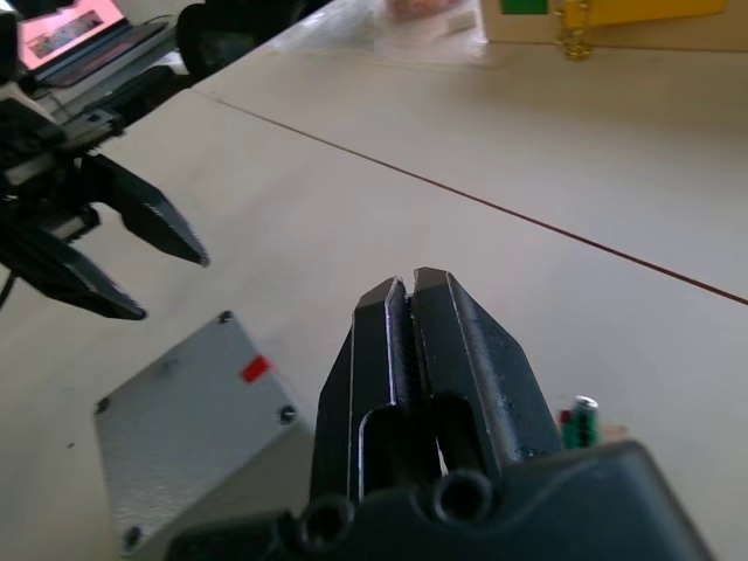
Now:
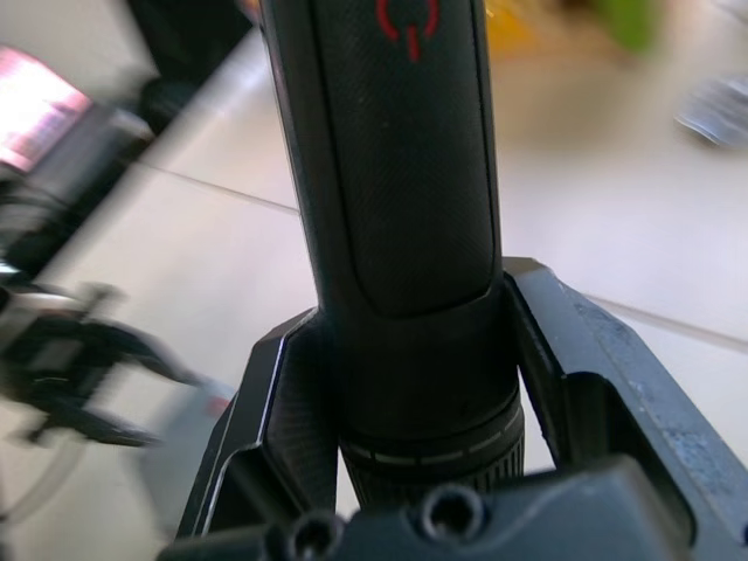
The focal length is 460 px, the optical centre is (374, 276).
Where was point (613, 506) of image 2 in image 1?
on the gripper
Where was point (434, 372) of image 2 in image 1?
moved
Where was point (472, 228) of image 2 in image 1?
moved
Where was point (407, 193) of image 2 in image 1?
moved
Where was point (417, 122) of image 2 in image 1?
moved
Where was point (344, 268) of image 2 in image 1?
moved
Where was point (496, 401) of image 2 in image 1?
on the gripper
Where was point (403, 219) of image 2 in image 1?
moved
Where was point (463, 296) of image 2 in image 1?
moved
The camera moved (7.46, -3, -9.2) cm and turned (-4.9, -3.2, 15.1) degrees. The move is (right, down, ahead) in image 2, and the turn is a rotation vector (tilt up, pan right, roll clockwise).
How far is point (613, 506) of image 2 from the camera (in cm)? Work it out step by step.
In image 1: it moves with the camera, so can't triangulate
Depth ≈ 4.5 cm
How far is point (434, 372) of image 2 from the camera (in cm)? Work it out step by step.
In image 1: it moved, so can't triangulate
Depth ≈ 7.5 cm
